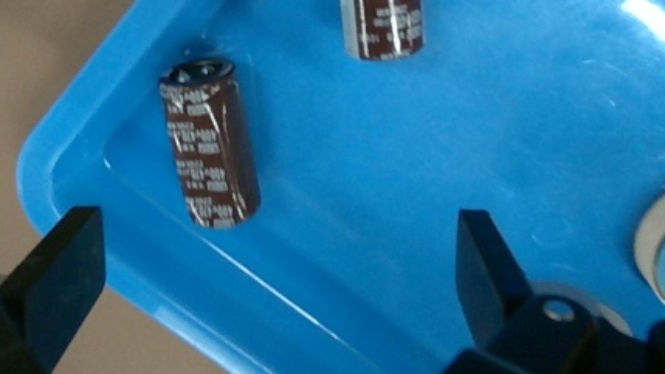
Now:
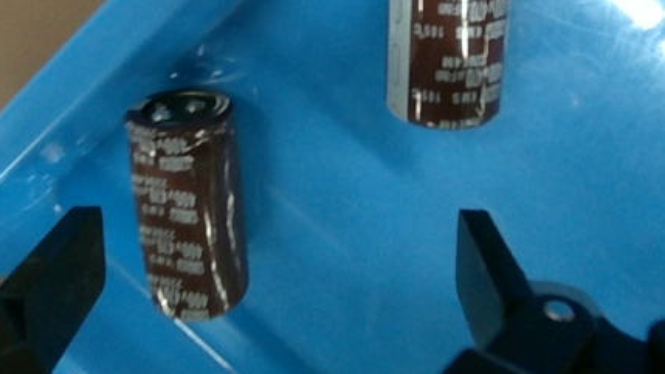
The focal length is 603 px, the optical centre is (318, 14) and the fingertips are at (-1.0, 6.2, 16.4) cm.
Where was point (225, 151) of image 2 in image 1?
[232, 98]
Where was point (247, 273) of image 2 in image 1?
[258, 189]
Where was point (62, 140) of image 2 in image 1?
[111, 107]
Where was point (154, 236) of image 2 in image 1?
[187, 167]
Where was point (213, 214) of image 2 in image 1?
[229, 147]
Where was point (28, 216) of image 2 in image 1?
[86, 172]
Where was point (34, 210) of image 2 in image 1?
[90, 167]
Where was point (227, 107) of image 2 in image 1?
[230, 68]
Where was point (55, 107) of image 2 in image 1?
[102, 85]
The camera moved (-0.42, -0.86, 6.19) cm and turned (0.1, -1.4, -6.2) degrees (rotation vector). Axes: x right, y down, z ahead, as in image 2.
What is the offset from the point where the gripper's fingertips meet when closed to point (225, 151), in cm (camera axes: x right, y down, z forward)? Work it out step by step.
In image 1: (232, 98)
Lens distortion: small
With the camera's turn undone = (232, 98) rotated by (-0.1, 1.4, 6.2) degrees = (238, 90)
Shift in y = 90 - 151 = -61 px
Pixels from centre = 90 - 14 = 76 px
Depth = (focal length * move down - pixels from centre * move ahead) / shift = (603 * (-0.86) - 76 * 6.19) / (-61) = (-518.58 - 470.44) / (-61) = -989.02 / (-61) = 16.2 cm
Right of the camera = (x - centre x) * depth / focal length = (225 - 318) * 16.2 / 603 = -2.5 cm
Down from the camera = (y - centre y) * depth / focal length = (151 - 14) * 16.2 / 603 = 3.7 cm
Offset = (right, down, depth) - fingertips = (-2.5, 3.7, 16.2) - (-1.0, 6.2, 16.4) = (-1.5, -2.5, -0.2) cm
Would closing now pinch that exact spot? no
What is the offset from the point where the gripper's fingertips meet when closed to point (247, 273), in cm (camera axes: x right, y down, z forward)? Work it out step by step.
In image 1: (258, 189)
Lens distortion: small
With the camera's turn undone = (258, 189) rotated by (-0.1, 1.4, 6.2) degrees = (254, 183)
Shift in y = 183 - 273 = -90 px
Pixels from centre = 183 - 14 = 169 px
Depth = (focal length * move down - pixels from centre * move ahead) / shift = (603 * (-0.86) - 169 * 6.19) / (-90) = (-518.58 - 1046.11) / (-90) = -1564.69 / (-90) = 17.4 cm
Right of the camera = (x - centre x) * depth / focal length = (247 - 318) * 17.4 / 603 = -2.0 cm
Down from the camera = (y - centre y) * depth / focal length = (273 - 14) * 17.4 / 603 = 7.5 cm
Offset = (right, down, depth) - fingertips = (-2.0, 7.5, 17.4) - (-1.0, 6.2, 16.4) = (-1.0, 1.3, 1.0) cm
Would closing now pinch that exact spot? maybe
